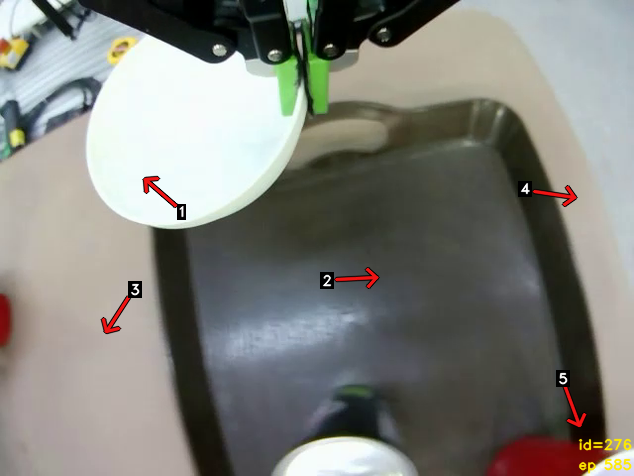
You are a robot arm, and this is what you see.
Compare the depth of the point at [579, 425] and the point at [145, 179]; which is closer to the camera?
The point at [145, 179]
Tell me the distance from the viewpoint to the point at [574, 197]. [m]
0.226 m
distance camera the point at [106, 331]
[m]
0.263 m
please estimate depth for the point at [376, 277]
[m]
0.240 m
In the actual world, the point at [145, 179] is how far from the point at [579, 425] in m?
0.307 m
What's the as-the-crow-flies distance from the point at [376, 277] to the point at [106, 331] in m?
0.232 m
